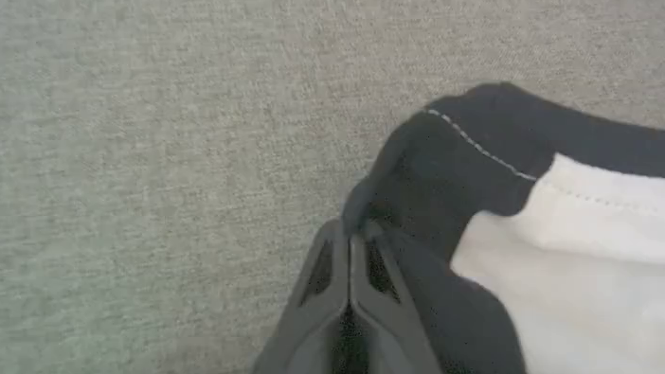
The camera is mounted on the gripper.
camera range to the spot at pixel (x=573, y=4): 195 millimeters
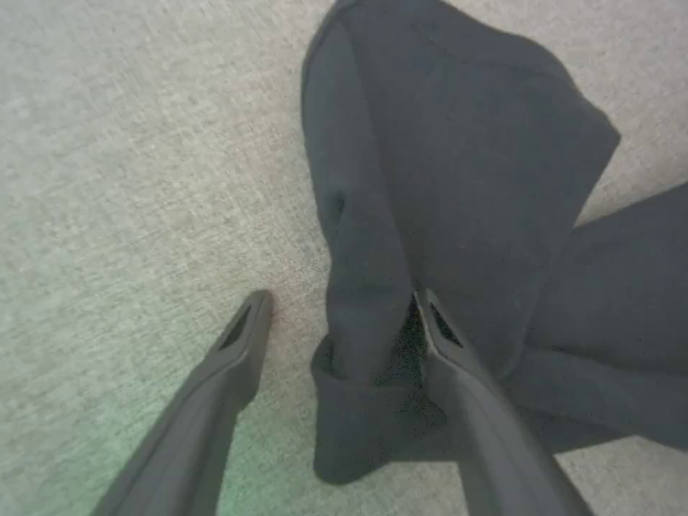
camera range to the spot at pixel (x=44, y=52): 120 millimeters
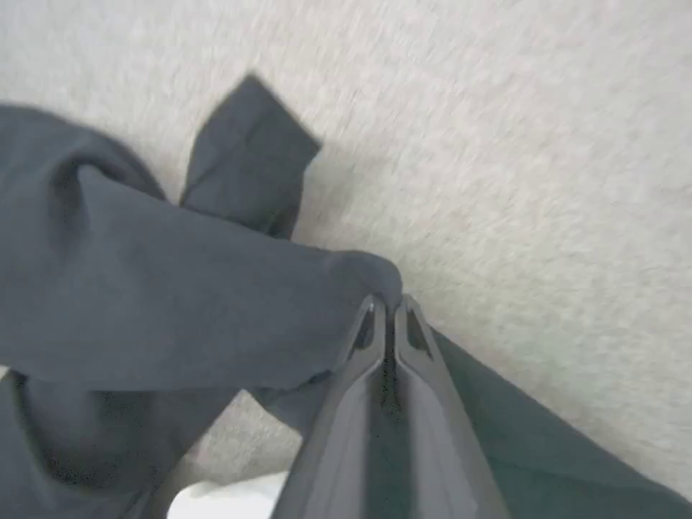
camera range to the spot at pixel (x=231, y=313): 135 millimeters
